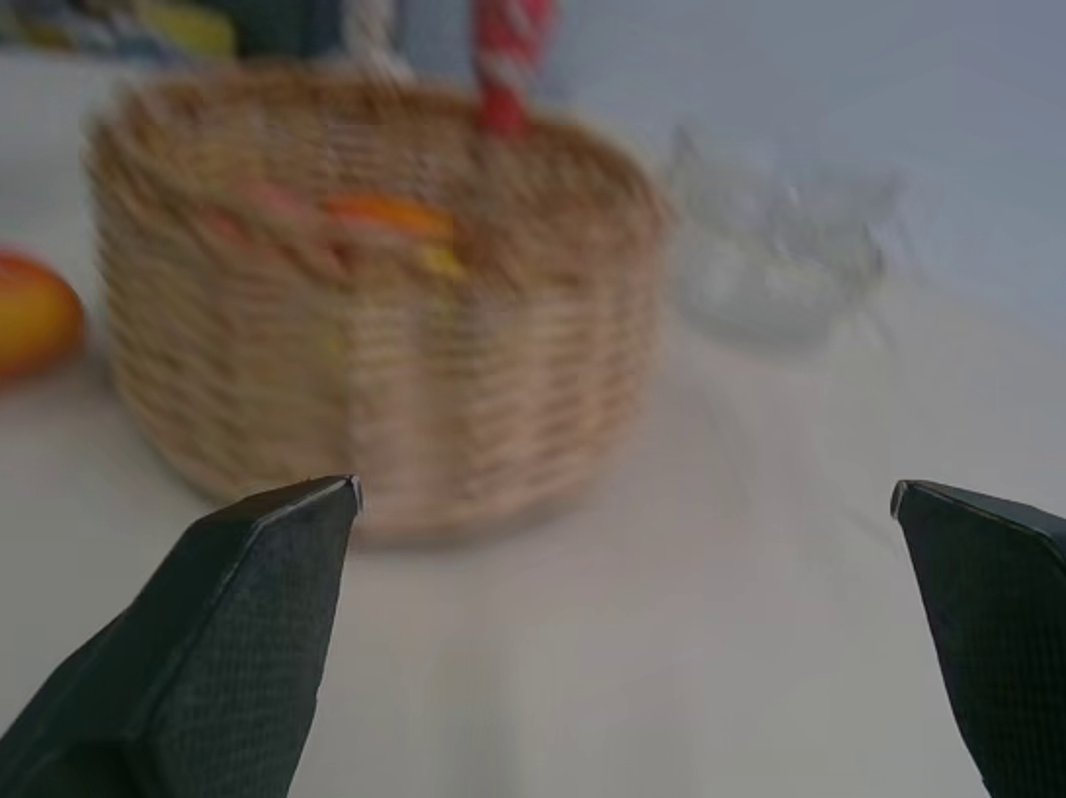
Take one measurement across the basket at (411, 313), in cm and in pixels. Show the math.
Physical span ≈ 17.0 cm
Edge pixels: (97, 252), (649, 360)
Span in the image = √((649 - 97)² + (360 - 252)²) = 562 px
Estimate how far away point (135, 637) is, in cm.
6.0
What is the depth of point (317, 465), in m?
0.220
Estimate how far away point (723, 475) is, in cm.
34.0
